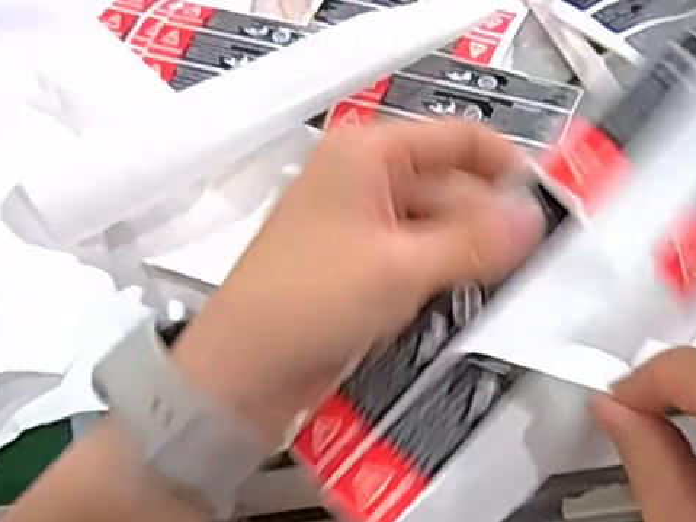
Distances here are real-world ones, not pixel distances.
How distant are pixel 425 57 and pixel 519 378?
0.749 feet

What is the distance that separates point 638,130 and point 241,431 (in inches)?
6.20

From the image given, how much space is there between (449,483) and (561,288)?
7.1 centimetres

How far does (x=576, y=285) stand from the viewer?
0.263m

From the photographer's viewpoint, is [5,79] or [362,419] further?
[5,79]

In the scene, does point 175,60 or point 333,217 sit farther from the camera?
point 175,60

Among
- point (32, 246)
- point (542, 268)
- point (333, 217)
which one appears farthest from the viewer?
point (32, 246)

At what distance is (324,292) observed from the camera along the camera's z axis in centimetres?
24.0

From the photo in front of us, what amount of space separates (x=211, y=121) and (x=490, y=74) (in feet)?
0.477

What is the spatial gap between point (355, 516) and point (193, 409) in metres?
0.064

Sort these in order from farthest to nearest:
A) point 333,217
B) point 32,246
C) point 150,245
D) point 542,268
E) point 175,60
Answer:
1. point 175,60
2. point 150,245
3. point 32,246
4. point 542,268
5. point 333,217

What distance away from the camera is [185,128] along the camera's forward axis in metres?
0.435

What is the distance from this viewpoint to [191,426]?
0.242m

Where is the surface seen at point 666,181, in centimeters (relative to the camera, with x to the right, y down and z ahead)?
(10.2, -2.6, 26.4)

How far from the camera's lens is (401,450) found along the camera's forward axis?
0.267 metres

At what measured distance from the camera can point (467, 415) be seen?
0.267m

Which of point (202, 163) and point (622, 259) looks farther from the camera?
point (202, 163)

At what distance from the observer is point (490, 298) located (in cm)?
27.4

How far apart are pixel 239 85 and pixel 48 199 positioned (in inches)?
4.11

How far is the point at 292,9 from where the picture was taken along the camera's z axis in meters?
0.547

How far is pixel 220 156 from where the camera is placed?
428 mm

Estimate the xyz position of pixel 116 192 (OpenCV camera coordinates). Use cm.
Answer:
(-10.5, -3.2, 41.1)

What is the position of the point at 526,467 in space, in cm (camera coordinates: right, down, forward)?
(5.7, 6.6, 26.8)
